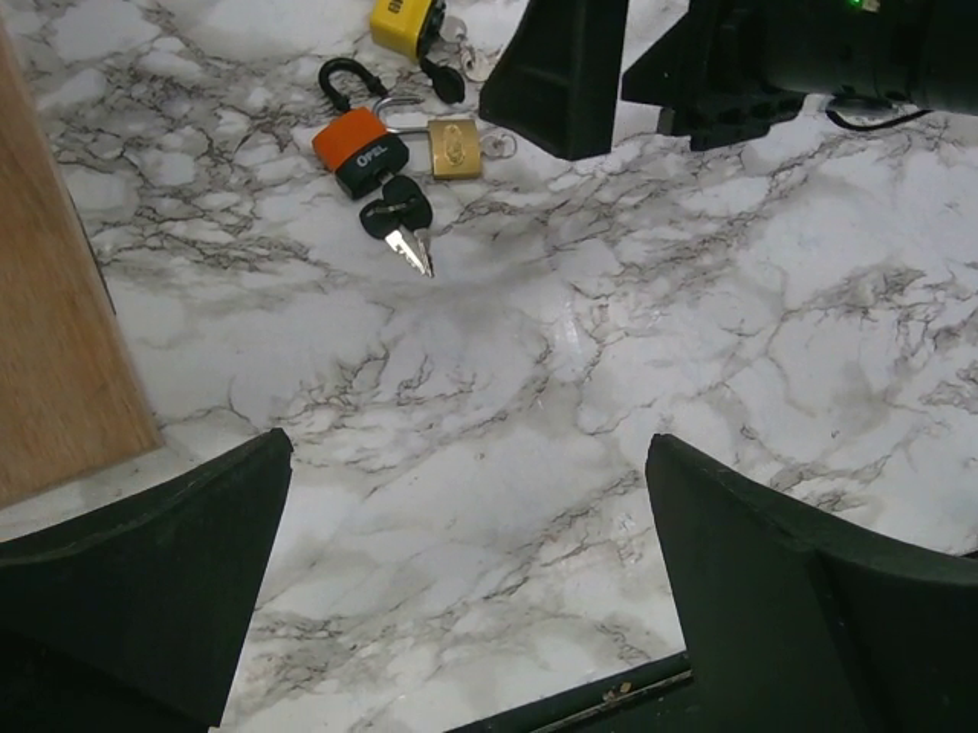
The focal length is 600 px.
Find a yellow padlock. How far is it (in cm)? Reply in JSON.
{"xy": [405, 26], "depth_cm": 37.2}
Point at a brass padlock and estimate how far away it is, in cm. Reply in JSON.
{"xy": [456, 144], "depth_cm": 38.2}
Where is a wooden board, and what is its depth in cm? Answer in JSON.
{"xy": [77, 419], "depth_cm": 31.7}
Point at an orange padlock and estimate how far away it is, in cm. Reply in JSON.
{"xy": [358, 148], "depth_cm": 35.8}
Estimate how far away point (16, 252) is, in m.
0.321
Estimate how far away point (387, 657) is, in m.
0.343
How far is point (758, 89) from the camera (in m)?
0.204
